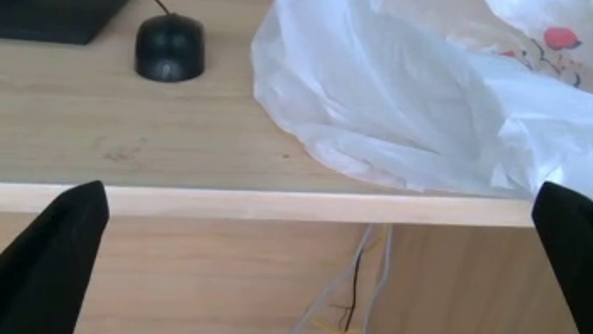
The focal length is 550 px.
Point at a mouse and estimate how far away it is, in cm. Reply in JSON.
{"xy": [170, 43], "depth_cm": 40.6}
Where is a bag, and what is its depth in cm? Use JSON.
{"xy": [462, 75], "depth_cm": 23.9}
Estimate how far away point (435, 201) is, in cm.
30.6
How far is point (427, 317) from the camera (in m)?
0.750
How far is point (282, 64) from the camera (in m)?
0.354
